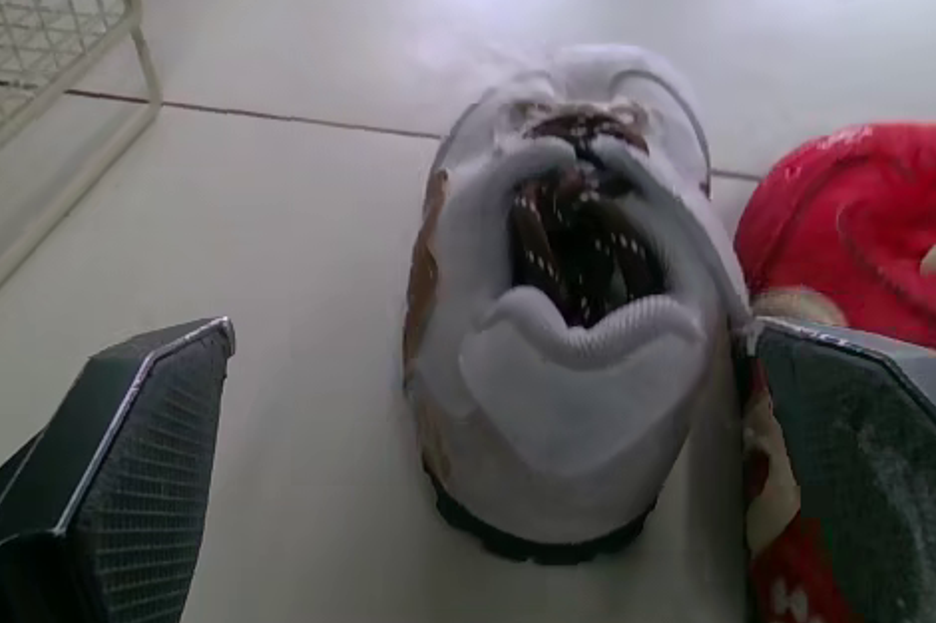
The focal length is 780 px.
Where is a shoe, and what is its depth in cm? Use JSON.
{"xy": [574, 277], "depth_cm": 12.1}
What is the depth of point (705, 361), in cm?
11.2
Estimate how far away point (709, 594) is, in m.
0.153
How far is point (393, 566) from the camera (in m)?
0.159
